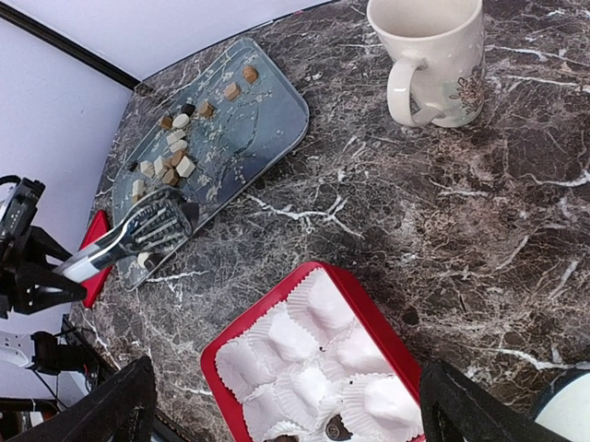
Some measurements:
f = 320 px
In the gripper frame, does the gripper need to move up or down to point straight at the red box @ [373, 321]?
Down.
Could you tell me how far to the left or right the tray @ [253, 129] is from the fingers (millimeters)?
50 mm left.
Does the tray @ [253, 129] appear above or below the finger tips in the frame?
Above.
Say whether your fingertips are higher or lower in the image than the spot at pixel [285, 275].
Lower.
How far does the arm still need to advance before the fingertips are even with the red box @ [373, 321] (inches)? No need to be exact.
Around 5 in.
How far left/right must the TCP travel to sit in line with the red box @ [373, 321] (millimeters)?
71 mm right.
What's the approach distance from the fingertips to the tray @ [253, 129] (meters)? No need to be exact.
Around 0.39 m.
